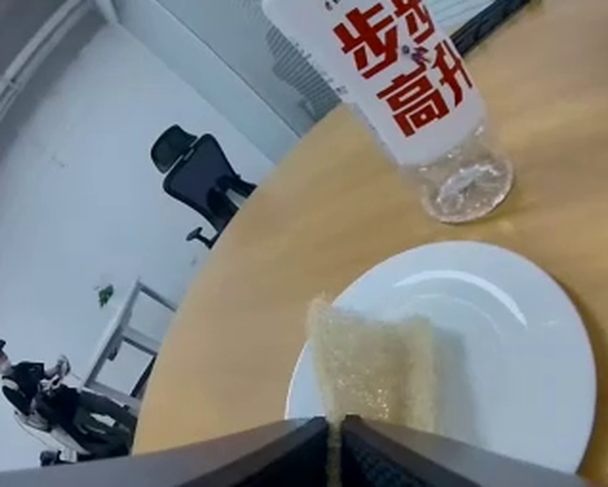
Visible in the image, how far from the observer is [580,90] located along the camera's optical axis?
15.1 cm

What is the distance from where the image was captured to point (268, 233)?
1.410 ft

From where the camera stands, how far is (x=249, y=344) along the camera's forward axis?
267 mm

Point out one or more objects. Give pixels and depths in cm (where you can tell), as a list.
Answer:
- plate (505, 350): 9.6 cm
- thin yellowish sponge (379, 363)

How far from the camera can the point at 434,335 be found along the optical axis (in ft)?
0.41

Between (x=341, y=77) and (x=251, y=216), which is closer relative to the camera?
(x=341, y=77)

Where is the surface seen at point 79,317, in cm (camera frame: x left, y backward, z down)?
(228.7, -252.1, 69.1)

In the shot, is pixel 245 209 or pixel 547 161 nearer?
pixel 547 161

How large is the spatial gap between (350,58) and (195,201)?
194.2 centimetres

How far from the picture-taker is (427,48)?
10.5 cm

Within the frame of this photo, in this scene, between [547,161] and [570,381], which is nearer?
[570,381]

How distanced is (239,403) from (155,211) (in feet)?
9.36

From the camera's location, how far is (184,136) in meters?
1.82

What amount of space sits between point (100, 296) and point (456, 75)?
251.0cm

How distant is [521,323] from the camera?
0.10 metres

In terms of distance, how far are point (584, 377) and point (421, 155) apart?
0.393ft

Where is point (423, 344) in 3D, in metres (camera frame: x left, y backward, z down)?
(-0.056, -0.124, 0.048)

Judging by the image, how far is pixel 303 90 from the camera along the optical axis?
1347 millimetres
